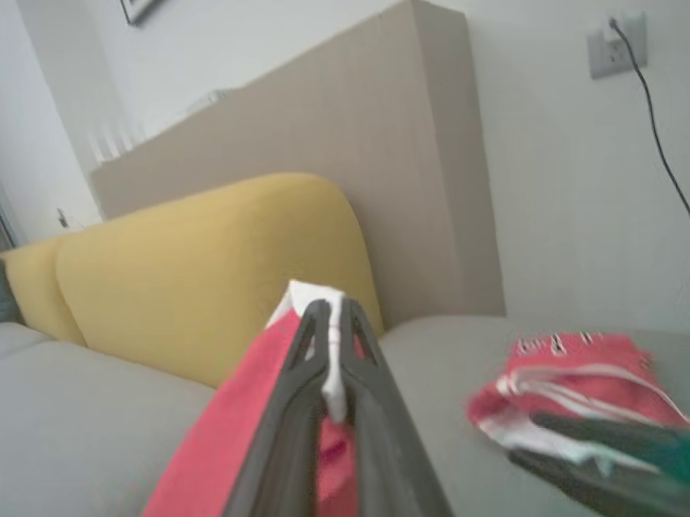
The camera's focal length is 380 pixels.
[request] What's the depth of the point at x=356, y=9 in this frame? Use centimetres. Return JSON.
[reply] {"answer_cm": 94.1}
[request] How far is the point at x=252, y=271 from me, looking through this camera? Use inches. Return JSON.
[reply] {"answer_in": 22.9}
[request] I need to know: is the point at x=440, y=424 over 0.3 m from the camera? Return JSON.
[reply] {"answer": true}
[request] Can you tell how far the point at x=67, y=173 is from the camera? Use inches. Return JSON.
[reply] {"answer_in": 64.2}
